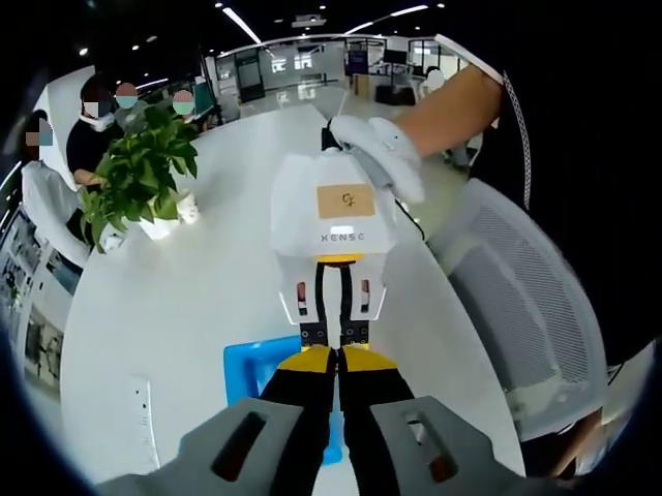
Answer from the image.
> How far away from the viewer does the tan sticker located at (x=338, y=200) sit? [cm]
~10 cm
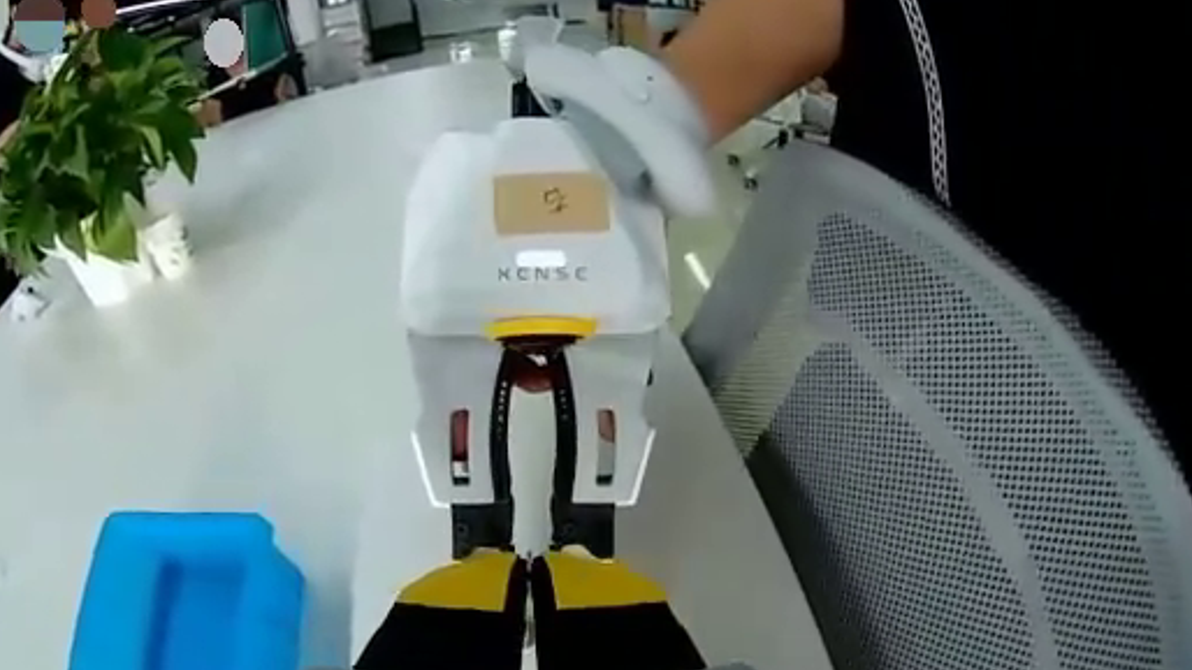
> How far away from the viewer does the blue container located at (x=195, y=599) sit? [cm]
~20 cm
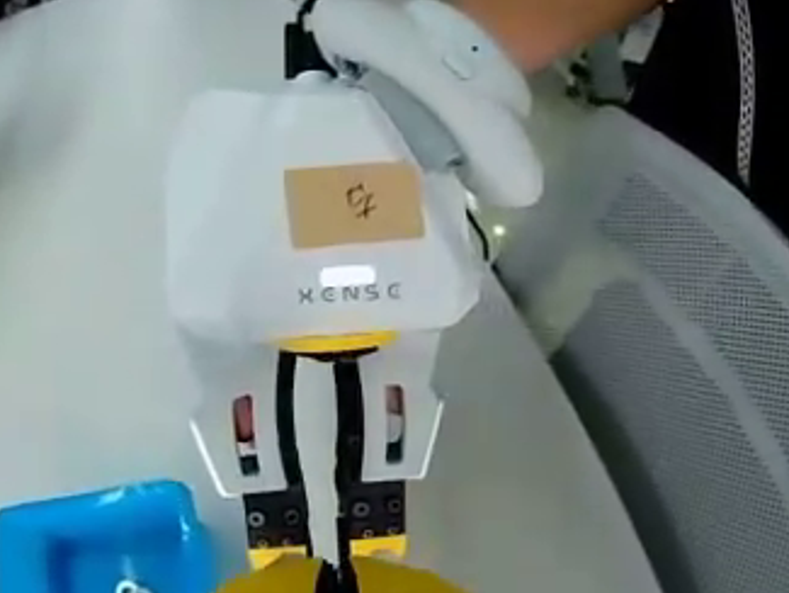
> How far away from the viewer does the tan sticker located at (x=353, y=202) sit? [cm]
~9 cm
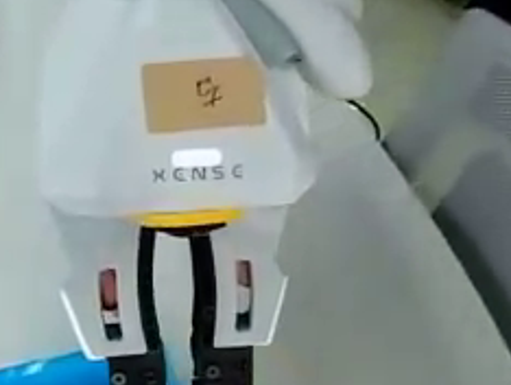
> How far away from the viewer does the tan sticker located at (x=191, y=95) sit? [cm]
~9 cm
